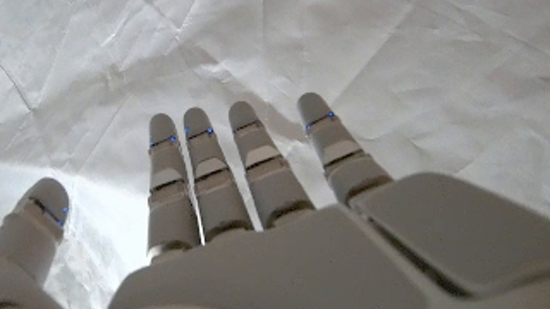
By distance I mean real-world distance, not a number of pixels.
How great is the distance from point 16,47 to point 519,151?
840 mm

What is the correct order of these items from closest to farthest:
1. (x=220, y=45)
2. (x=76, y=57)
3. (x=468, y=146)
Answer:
(x=468, y=146), (x=220, y=45), (x=76, y=57)

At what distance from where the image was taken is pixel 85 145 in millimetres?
560

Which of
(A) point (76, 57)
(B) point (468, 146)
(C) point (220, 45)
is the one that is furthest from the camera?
(A) point (76, 57)

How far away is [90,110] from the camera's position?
0.57 metres

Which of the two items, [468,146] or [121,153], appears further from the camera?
[121,153]

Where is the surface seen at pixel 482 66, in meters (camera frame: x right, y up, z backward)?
(0.179, 0.076, -0.420)

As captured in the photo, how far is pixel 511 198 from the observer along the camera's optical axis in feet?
1.31

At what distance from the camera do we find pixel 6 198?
2.289 ft

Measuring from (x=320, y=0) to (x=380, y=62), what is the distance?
9.5cm

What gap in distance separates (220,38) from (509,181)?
32.1 centimetres

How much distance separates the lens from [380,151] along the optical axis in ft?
1.39

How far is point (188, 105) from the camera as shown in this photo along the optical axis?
0.49 meters

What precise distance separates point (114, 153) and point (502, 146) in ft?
1.45

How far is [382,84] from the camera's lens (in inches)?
17.18

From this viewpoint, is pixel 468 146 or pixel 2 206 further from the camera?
pixel 2 206

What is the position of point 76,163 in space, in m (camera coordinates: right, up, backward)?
(-0.321, -0.015, -0.562)

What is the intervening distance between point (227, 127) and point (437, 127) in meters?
0.21

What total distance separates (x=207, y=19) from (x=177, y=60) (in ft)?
0.21

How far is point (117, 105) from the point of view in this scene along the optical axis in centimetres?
54.6

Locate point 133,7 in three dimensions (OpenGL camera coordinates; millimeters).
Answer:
(-225, 218, -569)

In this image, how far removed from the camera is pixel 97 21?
1.975ft

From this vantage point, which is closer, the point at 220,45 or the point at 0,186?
the point at 220,45
